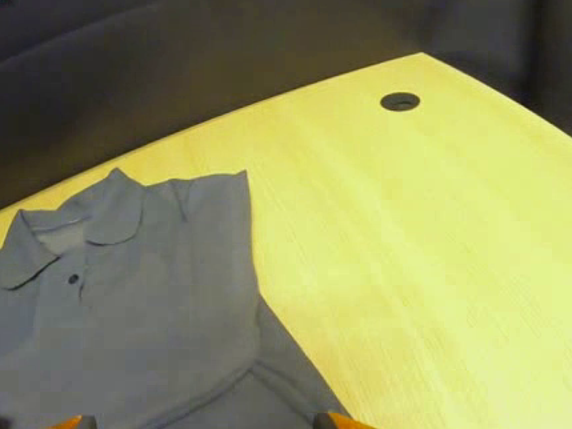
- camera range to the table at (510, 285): 30.9 cm
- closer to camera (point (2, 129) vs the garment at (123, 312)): The garment at (123, 312)
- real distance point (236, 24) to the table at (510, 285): 45.9 cm
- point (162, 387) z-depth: 28.8 cm
